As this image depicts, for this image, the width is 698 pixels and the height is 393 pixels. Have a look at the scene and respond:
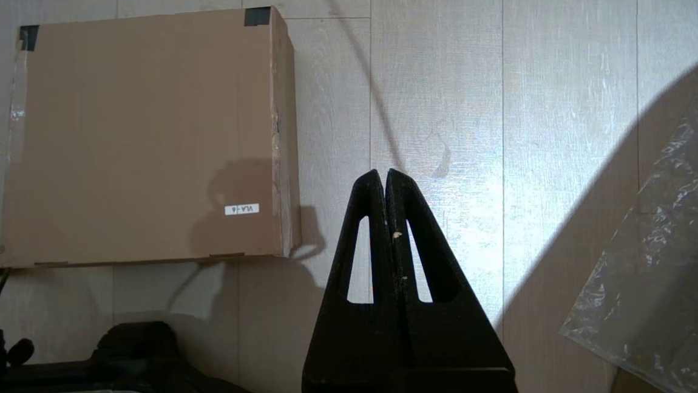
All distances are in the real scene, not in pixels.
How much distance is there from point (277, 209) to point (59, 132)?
302mm

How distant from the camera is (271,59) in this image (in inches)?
20.38

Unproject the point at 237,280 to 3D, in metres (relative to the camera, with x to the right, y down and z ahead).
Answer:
(-0.182, 0.136, 0.635)

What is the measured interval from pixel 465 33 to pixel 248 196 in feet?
1.51

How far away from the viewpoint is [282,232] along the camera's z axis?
0.49 m

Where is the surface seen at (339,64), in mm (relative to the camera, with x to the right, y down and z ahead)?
(-16, -224, 662)

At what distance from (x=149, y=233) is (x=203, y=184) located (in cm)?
8.9

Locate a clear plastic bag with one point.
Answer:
(665, 261)

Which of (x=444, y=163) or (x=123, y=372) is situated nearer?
(x=123, y=372)

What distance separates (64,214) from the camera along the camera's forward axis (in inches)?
19.15

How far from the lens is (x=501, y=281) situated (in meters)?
0.64

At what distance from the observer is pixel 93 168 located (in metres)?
0.49

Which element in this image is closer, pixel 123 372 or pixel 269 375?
pixel 123 372

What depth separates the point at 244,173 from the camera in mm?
495

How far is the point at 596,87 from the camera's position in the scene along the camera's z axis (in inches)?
26.00

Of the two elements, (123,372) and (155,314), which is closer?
(123,372)

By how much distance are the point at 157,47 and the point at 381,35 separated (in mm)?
351

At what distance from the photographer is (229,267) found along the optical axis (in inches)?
25.02
